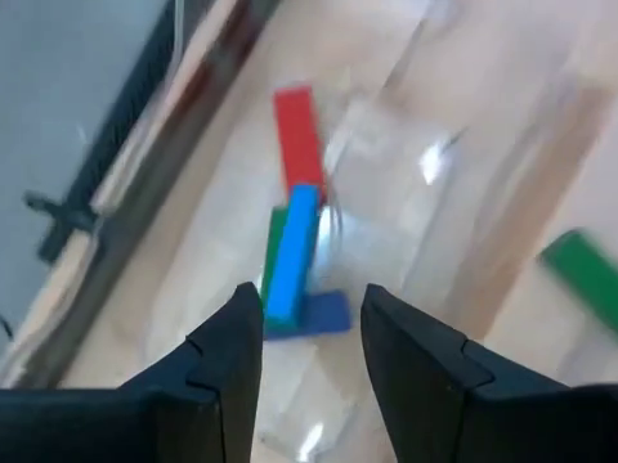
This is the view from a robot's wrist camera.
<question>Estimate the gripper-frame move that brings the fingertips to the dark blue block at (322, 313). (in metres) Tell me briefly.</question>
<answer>You'd move 0.020 m right, 0.075 m down and 0.124 m forward.</answer>
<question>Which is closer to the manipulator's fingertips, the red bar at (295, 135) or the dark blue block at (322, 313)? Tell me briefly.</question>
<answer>Pretty sure it's the dark blue block.</answer>
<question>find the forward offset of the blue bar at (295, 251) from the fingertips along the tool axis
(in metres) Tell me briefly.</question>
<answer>I'd say 0.105 m.</answer>
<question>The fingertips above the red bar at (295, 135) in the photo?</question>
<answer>No.</answer>
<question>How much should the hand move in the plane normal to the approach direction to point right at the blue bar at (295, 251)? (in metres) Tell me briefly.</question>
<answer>Move 0.002 m right and 0.027 m down.</answer>
